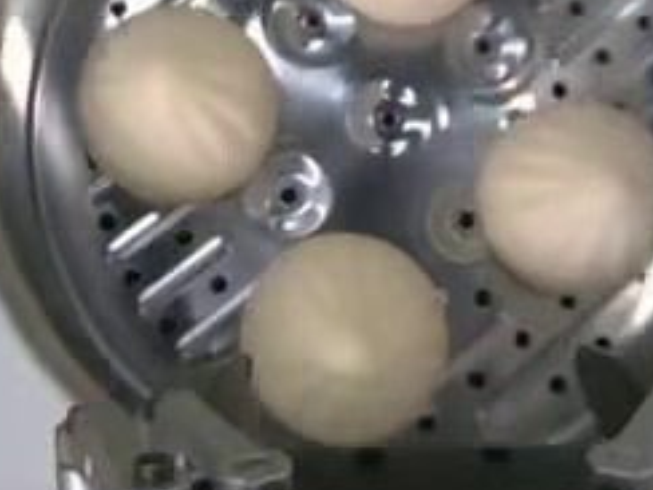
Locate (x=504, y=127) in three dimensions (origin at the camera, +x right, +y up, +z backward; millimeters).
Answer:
(73, 48, -354)

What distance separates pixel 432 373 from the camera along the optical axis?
31.0 cm

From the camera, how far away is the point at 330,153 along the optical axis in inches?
13.99

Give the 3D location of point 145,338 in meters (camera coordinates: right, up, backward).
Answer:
(-0.068, -0.035, -0.346)

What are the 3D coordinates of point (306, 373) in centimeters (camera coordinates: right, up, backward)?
(-0.6, -4.3, -30.1)

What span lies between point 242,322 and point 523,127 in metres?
0.129

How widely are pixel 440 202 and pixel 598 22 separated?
104mm

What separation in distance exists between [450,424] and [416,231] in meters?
0.076

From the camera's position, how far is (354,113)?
1.170 ft

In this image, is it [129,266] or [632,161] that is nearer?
[632,161]

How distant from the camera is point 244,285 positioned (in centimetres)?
34.9

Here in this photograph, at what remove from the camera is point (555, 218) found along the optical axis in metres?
0.316

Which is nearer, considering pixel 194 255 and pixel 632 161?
pixel 632 161

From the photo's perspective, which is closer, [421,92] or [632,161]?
[632,161]

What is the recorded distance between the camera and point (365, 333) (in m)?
0.298

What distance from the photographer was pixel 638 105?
355 millimetres

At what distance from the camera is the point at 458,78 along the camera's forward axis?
14.07 inches

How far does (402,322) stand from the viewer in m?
0.301

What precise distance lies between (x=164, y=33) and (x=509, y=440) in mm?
201

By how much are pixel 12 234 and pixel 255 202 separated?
0.096 meters

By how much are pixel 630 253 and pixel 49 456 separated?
32.8cm
